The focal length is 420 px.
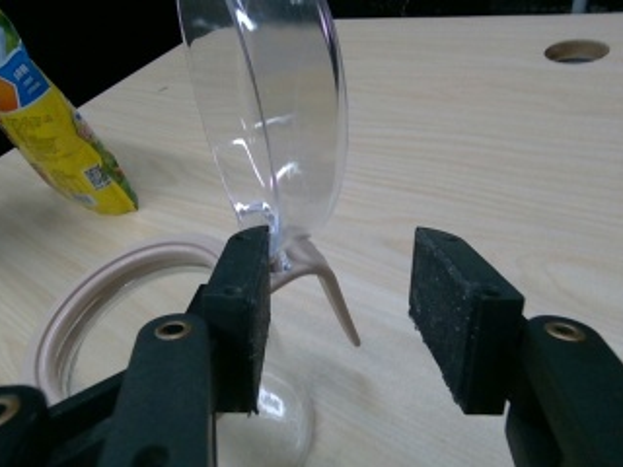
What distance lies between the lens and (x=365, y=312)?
0.231 metres

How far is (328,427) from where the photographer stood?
0.192 m

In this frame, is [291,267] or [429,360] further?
[429,360]

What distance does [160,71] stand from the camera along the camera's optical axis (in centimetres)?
58.7

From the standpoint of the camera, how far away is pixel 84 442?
0.063 m

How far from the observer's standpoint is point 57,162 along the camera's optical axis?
316mm

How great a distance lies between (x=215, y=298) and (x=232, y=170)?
78 millimetres

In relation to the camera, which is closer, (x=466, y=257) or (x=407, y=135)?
(x=466, y=257)

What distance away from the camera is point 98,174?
330 millimetres

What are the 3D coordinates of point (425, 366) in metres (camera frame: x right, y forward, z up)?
(0.054, 0.202, -0.064)

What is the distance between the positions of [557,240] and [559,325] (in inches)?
7.68

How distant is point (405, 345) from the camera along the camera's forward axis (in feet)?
0.696

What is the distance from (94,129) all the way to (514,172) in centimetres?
44.8

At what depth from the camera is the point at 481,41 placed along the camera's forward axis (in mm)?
435

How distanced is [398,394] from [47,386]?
14.2cm

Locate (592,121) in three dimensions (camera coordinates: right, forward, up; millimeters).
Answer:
(203, 306, 81)

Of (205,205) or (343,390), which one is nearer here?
(343,390)

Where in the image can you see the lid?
(273, 115)
